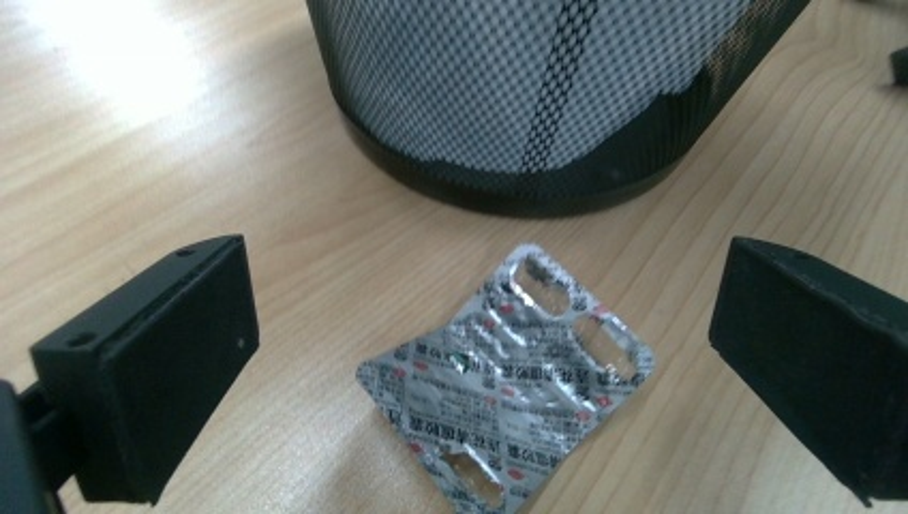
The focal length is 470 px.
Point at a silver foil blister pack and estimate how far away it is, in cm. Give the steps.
Position in the image: (493, 390)
Opposite edges: (416, 454), (607, 311)
Size in pixels = sqrt((607 - 416)^2 + (454 - 311)^2) = 239 px
True size ≈ 7.0 cm
Distance = focal length * true size / size in pixels = 470 * 7.0 / 239 = 13.8 cm
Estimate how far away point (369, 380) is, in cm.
13.2
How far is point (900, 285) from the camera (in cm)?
18.4
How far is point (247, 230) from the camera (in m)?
0.187
